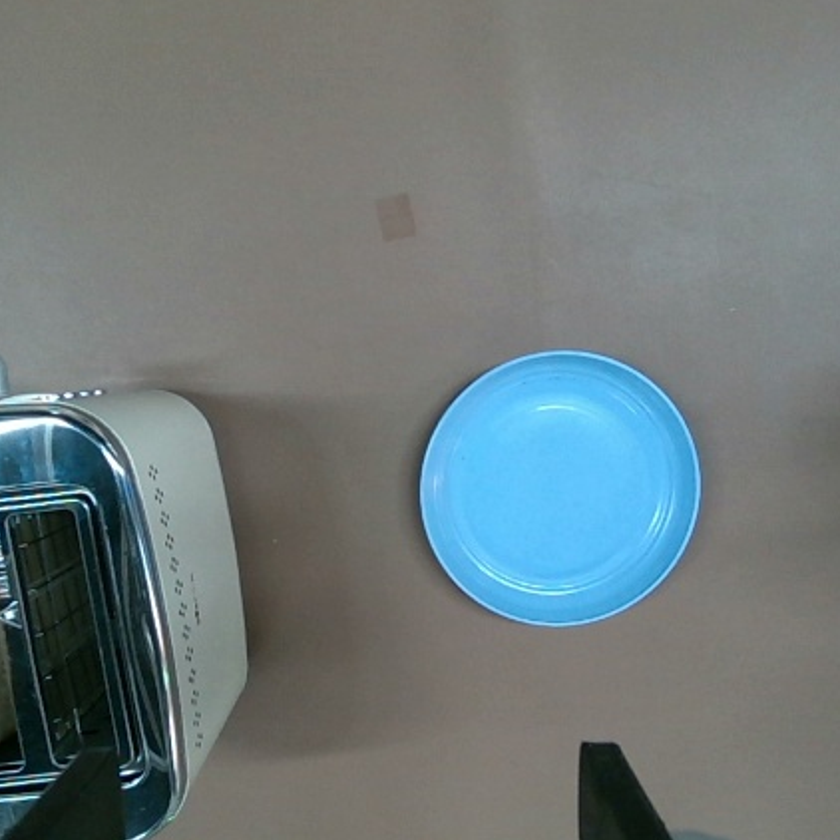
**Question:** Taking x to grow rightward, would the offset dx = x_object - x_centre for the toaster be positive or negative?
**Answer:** negative

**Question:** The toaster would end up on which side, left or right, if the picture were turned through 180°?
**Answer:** right

